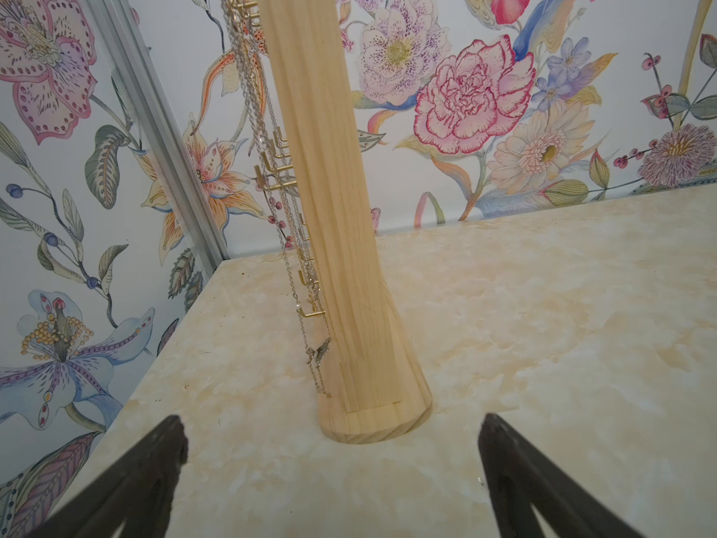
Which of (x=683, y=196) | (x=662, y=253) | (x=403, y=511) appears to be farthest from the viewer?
(x=683, y=196)

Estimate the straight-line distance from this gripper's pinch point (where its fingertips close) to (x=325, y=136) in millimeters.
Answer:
112

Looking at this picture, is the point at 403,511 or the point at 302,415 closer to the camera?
the point at 403,511

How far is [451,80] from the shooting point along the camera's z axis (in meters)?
0.413

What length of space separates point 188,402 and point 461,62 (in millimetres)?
490

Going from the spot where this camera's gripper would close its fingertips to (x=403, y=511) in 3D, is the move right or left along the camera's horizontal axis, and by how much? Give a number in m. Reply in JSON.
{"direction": "right", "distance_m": 0.034}

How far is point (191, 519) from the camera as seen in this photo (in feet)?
0.644

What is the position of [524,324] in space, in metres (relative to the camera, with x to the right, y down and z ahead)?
(0.151, 0.048, 0.293)

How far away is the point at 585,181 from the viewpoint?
48.2cm

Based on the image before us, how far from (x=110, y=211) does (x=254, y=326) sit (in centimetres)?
23.7

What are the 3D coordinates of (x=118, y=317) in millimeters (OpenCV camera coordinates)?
(-298, 56, 351)

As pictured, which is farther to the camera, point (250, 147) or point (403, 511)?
point (250, 147)

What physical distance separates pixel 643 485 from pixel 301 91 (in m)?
0.267

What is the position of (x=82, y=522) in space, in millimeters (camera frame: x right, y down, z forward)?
(-54, 47, 56)

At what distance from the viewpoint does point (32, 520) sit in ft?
0.788

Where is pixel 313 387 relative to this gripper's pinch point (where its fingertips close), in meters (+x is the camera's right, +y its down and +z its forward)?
(-0.034, 0.050, 0.172)

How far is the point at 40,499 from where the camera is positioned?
246 mm

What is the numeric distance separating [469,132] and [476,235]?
140 millimetres

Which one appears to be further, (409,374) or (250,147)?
(250,147)

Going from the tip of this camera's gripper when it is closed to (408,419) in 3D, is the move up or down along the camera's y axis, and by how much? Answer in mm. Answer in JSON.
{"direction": "down", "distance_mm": 56}

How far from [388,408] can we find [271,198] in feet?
1.238

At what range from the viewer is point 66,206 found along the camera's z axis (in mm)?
309

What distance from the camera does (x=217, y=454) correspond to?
22.9cm

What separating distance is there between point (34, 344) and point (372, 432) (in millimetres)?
326

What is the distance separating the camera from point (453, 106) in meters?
0.429

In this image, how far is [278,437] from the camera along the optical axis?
0.235 metres

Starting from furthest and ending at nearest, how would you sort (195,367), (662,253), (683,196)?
(683,196) > (662,253) > (195,367)
